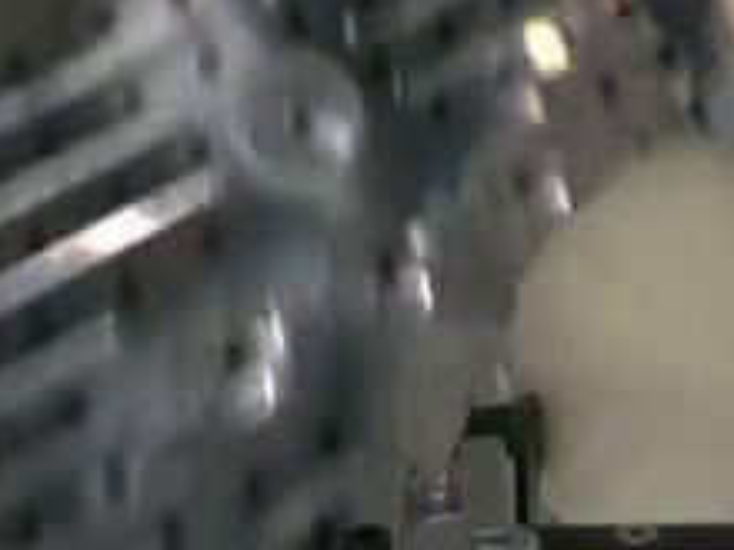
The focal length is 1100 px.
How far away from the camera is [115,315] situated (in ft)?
1.12

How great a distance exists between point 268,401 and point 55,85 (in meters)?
0.11

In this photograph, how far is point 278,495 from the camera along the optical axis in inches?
13.45

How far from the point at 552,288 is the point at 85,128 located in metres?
0.17

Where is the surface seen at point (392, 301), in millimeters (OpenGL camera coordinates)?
(9, -8, -351)

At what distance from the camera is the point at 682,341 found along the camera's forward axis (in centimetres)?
22.3

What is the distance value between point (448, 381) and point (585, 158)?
0.09 m

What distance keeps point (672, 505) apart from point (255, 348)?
0.16 m

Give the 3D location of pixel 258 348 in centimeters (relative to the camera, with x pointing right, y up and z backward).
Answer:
(-3.0, -2.1, -34.5)

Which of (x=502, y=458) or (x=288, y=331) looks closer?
(x=502, y=458)

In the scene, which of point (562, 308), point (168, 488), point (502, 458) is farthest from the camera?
point (168, 488)

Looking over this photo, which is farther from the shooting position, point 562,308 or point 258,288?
point 258,288

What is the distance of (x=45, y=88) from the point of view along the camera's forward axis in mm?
348

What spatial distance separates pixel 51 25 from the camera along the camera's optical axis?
35.0 centimetres

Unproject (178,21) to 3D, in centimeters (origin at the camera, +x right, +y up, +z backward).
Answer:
(-5.6, 7.8, -35.4)

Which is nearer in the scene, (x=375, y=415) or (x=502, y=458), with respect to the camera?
(x=502, y=458)

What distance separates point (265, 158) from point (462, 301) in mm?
75

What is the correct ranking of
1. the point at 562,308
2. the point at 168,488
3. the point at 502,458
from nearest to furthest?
the point at 502,458 < the point at 562,308 < the point at 168,488

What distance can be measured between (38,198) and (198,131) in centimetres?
4.7

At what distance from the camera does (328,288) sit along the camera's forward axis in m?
0.35

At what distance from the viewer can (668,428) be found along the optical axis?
222 mm

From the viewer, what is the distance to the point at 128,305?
342 mm

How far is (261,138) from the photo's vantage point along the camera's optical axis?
35.2cm
